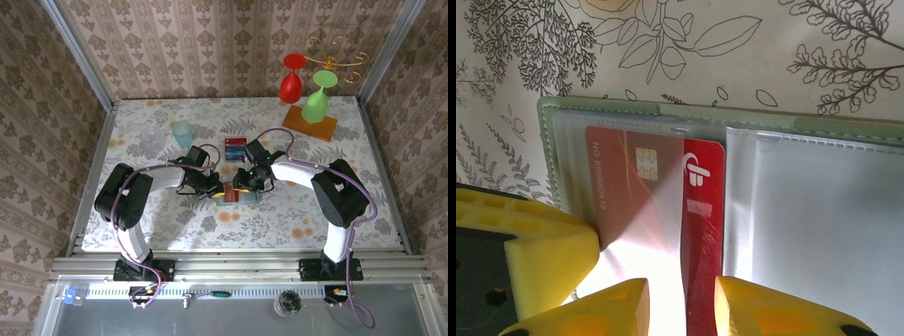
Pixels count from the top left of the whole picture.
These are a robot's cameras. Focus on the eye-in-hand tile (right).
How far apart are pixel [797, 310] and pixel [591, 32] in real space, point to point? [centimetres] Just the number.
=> 10.6
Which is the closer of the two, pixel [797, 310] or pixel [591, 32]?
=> pixel [797, 310]
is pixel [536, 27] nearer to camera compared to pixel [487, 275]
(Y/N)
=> N
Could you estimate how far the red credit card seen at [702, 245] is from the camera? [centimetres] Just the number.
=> 10.8
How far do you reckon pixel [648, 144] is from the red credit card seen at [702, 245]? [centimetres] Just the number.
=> 3.8
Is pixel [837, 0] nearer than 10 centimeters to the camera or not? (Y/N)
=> Y
